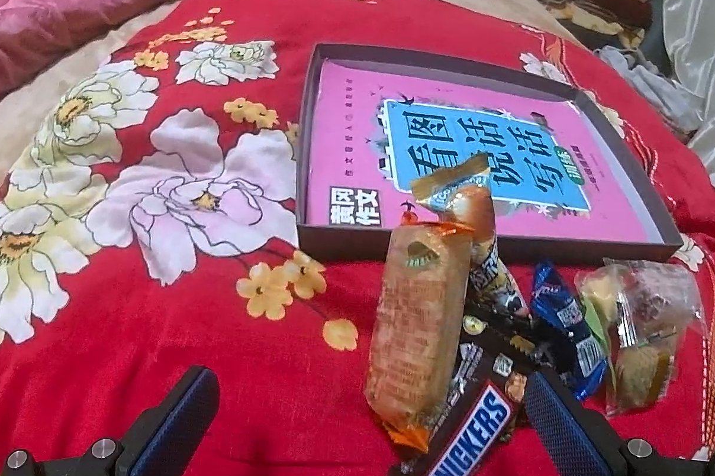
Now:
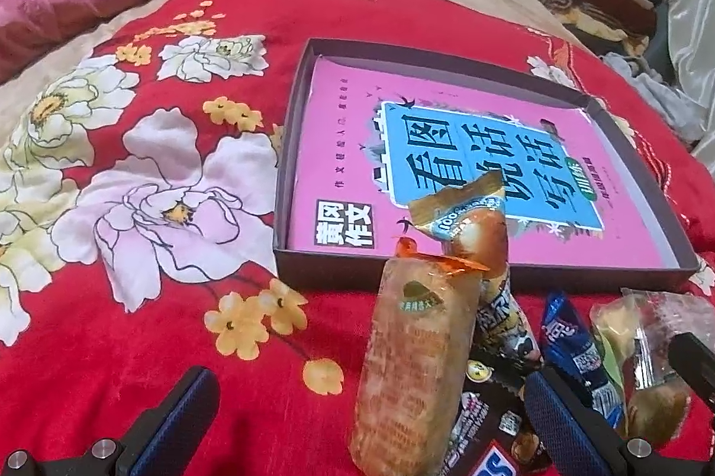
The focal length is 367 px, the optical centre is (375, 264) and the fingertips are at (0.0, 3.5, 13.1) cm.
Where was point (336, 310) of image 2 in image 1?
[350, 277]
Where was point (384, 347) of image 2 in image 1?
[392, 300]
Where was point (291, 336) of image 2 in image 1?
[312, 299]
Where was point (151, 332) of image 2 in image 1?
[187, 299]
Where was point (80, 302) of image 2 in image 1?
[117, 280]
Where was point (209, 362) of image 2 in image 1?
[240, 325]
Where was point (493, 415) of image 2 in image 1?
[488, 357]
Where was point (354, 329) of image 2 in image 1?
[366, 292]
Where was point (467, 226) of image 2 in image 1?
[459, 200]
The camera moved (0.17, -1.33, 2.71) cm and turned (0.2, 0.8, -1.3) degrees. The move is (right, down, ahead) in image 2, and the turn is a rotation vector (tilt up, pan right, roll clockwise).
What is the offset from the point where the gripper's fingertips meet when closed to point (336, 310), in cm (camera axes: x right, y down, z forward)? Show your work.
Same point in image 1: (350, 277)
Lens distortion: small
Without the rotation = (350, 277) rotated by (-0.2, -0.8, 1.3) degrees = (345, 278)
Shift in y = 278 - 310 = -32 px
Pixels from centre = 278 - 264 = 14 px
Depth = (focal length × move down - pixels from centre × move ahead) / shift = (367 × (-1.33) - 14 × 2.71) / (-32) = (-488.11 - 37.94) / (-32) = -526.05 / (-32) = 16.4 cm
Right of the camera = (x - centre x) × depth / focal length = (336 - 375) × 16.4 / 367 = -1.7 cm
Down from the camera = (y - centre y) × depth / focal length = (310 - 264) × 16.4 / 367 = 2.1 cm
From the fingertips = (right, down, depth) - fingertips = (-1.7, 2.1, 16.4) - (0.0, 3.5, 13.1) = (-1.7, -1.4, 3.3) cm
Would closing now pinch that exact spot? no
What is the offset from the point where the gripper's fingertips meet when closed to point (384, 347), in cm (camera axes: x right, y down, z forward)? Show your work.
Same point in image 1: (392, 300)
Lens distortion: small
Without the rotation = (392, 300) rotated by (-0.2, -0.8, 1.3) degrees = (386, 302)
Shift in y = 302 - 347 = -45 px
Pixels from centre = 302 - 264 = 38 px
Depth = (focal length × move down - pixels from centre × move ahead) / shift = (367 × (-1.33) - 38 × 2.71) / (-45) = (-488.11 - 102.98) / (-45) = -591.09 / (-45) = 13.1 cm
Right of the camera = (x - centre x) × depth / focal length = (384 - 375) × 13.1 / 367 = 0.3 cm
Down from the camera = (y - centre y) × depth / focal length = (347 - 264) × 13.1 / 367 = 3.0 cm
From the fingertips = (right, down, depth) - fingertips = (0.3, 3.0, 13.1) - (0.0, 3.5, 13.1) = (0.3, -0.5, 0.0) cm
Would closing now pinch that exact spot? yes
